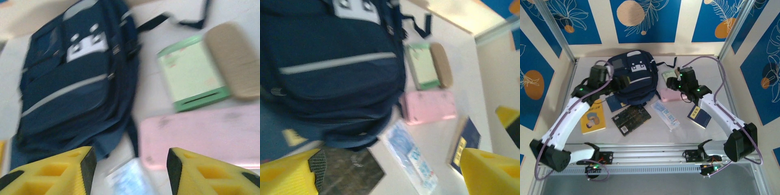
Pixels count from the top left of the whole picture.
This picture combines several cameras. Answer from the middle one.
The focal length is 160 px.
Q1. By how much, and which way, is the student bag located at (333, 69) off to the side of the gripper? [centimeters] Roughly is fine. Answer in a sentence.
A1. My estimate is 10 cm to the left.

Q2. What distance is the student bag located at (333, 69) from the camera at? [centimeters] Roughly is fine. Tell me briefly.
A2. About 28 cm.

